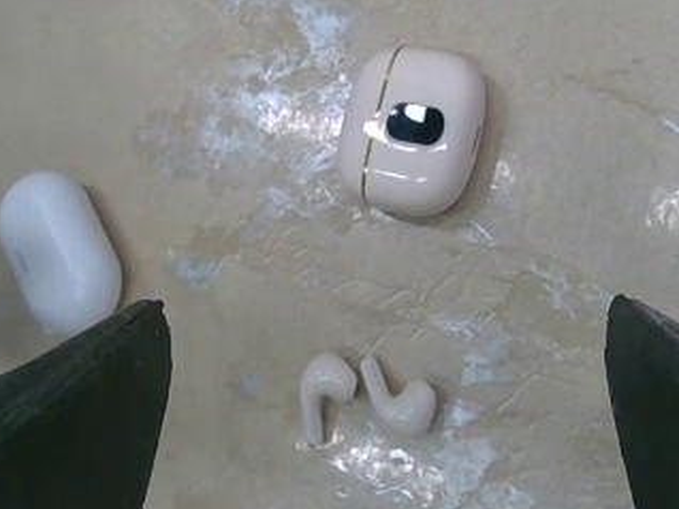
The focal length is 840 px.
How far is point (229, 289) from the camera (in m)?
0.304
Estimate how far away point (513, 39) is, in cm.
27.8
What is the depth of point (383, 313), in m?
0.280
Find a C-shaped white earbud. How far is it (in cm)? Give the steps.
Pixel: (411, 407)
Opposite edges: (365, 384), (432, 417)
Size in the image = sqrt((432 - 365)**2 + (417 - 384)**2) = 75 px
Physical size ~ 2.4 cm
Distance = focal length * physical size / size in the image = 840 * 2.4 / 75 = 26.9 cm
